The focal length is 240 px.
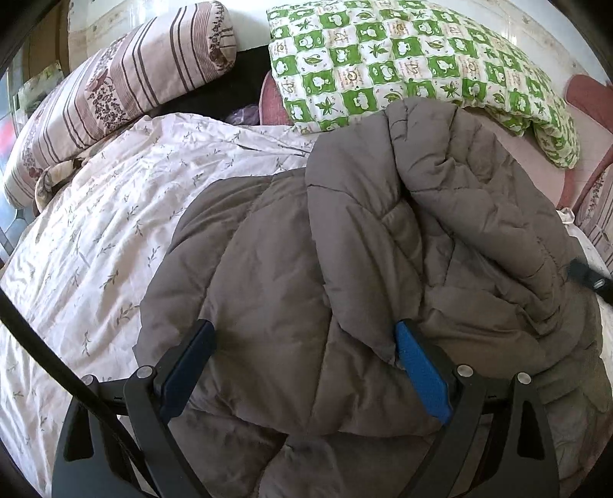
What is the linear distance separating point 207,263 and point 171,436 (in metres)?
0.102

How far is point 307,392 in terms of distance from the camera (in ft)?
0.284

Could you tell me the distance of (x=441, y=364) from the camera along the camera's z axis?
0.070 meters

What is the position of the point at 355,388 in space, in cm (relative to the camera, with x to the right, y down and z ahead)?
(2.1, 5.5, 8.6)

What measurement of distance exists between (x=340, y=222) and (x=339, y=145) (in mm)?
61

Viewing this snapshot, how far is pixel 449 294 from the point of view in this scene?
0.103 m

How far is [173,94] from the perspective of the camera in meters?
0.327

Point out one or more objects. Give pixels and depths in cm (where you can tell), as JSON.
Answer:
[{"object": "bed", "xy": [95, 248]}, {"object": "grey padded jacket", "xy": [345, 268], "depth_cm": 10.1}]

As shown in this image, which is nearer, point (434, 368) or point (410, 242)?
point (434, 368)

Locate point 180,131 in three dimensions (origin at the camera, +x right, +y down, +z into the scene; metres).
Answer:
(-0.230, -0.230, 0.348)

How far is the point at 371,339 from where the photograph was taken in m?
0.094

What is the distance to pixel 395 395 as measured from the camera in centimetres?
8.5

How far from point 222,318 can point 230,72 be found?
1.600ft

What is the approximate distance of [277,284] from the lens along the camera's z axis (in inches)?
4.53

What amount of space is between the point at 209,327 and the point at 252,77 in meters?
0.493

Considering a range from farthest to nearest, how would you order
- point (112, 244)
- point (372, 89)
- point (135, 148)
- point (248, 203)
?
point (135, 148), point (372, 89), point (112, 244), point (248, 203)

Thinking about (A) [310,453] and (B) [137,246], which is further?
(B) [137,246]

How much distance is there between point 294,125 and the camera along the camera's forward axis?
33.2 centimetres
